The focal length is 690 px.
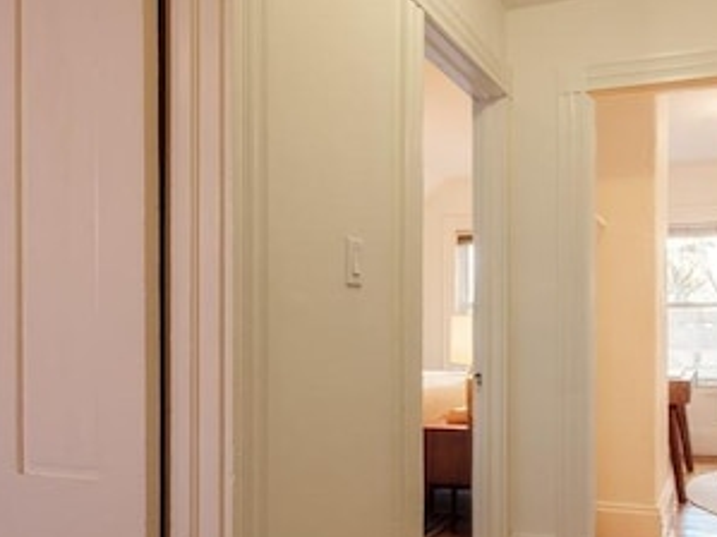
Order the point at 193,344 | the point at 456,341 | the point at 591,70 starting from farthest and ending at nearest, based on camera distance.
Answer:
the point at 456,341 → the point at 591,70 → the point at 193,344

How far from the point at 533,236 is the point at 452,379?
189cm

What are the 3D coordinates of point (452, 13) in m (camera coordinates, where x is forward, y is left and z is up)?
(2.35, -0.33, 0.84)

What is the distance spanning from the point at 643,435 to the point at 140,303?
99.5 inches

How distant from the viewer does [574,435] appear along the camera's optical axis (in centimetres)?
260

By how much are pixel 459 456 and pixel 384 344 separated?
184cm

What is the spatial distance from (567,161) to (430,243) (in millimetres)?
3730

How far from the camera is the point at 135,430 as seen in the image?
141 cm

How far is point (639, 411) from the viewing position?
123 inches

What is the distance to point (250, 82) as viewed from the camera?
4.75 feet

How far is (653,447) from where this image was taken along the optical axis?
121 inches

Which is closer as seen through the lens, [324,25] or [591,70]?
[324,25]

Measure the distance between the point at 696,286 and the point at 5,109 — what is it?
5.42 m

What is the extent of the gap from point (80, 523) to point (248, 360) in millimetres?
457

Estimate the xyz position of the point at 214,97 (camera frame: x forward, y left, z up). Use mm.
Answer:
(1418, 249, 315)

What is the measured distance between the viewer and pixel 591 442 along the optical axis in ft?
8.57

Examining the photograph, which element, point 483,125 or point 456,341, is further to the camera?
point 456,341

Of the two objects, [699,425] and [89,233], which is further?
[699,425]

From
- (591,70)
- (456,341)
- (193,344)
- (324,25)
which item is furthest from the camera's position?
(456,341)

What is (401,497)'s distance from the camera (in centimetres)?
191

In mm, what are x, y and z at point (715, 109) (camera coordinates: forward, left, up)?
(4312, -2386, 1083)

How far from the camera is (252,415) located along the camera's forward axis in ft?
4.60

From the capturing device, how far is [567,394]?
2.62 metres
